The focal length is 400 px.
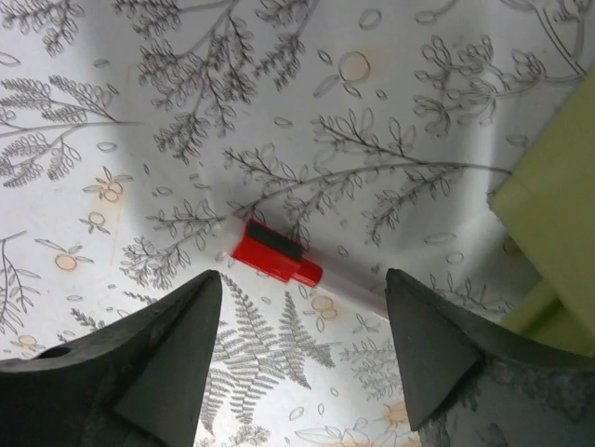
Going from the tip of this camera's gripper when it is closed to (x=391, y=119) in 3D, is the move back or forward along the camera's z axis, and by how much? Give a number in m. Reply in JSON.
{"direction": "back", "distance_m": 0.020}

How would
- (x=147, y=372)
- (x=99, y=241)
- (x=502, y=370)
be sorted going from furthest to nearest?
(x=99, y=241) → (x=147, y=372) → (x=502, y=370)

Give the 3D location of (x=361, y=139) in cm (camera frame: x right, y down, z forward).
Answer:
(2.1, -2.8, 13.3)

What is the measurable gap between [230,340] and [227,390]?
0.036 meters

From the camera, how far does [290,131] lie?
133 millimetres

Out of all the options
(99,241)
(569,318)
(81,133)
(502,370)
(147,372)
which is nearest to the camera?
(502,370)

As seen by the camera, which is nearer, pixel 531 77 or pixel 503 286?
pixel 531 77

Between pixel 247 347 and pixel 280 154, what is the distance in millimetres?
95

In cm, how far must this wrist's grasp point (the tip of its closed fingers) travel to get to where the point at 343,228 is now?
2.4

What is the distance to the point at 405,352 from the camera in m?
0.120

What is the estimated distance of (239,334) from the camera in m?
0.181

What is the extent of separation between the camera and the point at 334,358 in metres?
0.186

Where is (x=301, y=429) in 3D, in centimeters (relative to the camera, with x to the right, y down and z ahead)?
(0.2, 11.1, 21.4)

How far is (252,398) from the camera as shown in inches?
7.98

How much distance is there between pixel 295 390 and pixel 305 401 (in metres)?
0.010

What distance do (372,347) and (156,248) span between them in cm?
10.3

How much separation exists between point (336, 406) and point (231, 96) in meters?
0.159

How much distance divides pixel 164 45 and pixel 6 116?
6.1 centimetres

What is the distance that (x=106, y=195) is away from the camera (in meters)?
0.148

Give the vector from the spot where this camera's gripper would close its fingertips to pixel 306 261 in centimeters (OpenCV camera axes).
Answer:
(0.1, -0.6, 0.2)

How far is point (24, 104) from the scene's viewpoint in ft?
0.434

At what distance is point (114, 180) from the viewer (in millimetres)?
145

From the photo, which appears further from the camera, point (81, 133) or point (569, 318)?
point (81, 133)

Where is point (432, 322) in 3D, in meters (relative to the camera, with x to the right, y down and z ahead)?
(0.032, 0.023, 0.094)

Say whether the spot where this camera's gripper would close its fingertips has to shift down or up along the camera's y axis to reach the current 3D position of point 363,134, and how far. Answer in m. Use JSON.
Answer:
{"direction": "up", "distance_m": 0.049}

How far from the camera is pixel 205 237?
0.509ft

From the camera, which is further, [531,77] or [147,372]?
[531,77]
